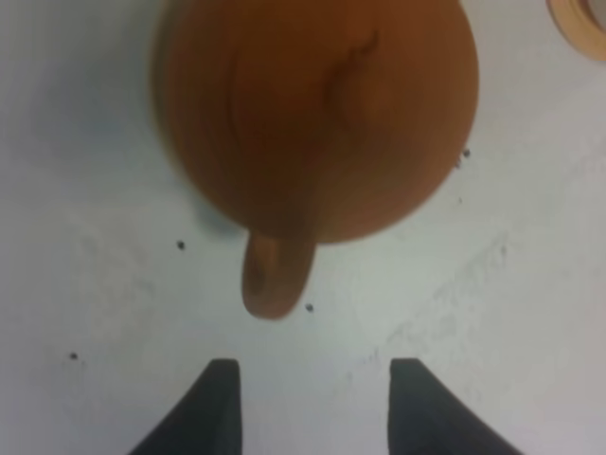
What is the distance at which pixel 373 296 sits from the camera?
9.09 inches

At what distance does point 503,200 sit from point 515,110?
0.035 m

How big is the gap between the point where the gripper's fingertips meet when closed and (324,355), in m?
0.113

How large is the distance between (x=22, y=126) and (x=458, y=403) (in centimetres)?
16.2

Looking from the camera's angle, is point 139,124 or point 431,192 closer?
point 431,192

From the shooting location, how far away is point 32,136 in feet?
0.622

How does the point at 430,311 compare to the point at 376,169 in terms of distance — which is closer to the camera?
the point at 376,169

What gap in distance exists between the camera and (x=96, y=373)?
21.8 centimetres

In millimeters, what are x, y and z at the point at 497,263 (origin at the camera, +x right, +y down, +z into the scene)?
(78, 13, 236)

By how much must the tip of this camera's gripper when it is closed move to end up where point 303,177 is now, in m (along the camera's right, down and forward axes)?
(-0.005, -0.044, 0.020)

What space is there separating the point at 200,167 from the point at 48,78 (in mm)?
71

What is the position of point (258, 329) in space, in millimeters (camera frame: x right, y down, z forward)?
(-19, 38, 225)

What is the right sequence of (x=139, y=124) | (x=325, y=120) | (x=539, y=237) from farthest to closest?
(x=539, y=237), (x=139, y=124), (x=325, y=120)

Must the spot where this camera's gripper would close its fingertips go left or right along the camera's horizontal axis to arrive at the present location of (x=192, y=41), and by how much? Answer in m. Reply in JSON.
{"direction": "left", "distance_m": 0.032}

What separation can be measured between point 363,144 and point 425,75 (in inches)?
0.93

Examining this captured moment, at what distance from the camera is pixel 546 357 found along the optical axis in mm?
255

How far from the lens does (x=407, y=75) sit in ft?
0.461

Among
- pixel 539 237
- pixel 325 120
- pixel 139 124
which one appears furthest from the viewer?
pixel 539 237

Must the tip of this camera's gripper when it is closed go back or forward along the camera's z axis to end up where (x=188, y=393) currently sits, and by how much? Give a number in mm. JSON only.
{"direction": "back", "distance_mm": 22}

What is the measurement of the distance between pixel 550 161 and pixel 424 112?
10.6cm

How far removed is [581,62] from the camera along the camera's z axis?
0.217 m

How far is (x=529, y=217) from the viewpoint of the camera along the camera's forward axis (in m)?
0.233

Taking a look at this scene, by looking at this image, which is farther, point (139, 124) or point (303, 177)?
point (139, 124)

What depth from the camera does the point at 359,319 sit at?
0.233 m

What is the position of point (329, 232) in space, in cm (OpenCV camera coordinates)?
(0.6, 0.0, 15.6)

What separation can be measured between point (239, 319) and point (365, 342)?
0.176ft

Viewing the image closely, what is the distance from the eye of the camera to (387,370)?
242mm
